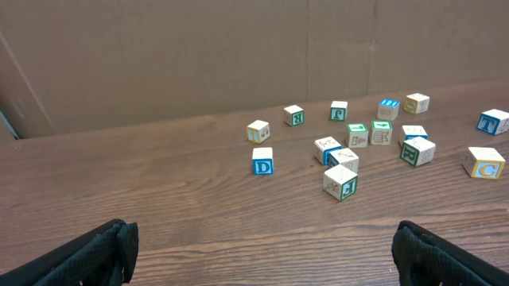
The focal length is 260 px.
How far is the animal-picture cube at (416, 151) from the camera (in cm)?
38.1
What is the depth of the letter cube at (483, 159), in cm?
34.7
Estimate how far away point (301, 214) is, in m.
0.317
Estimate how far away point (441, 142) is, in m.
0.410
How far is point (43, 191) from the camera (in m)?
0.422
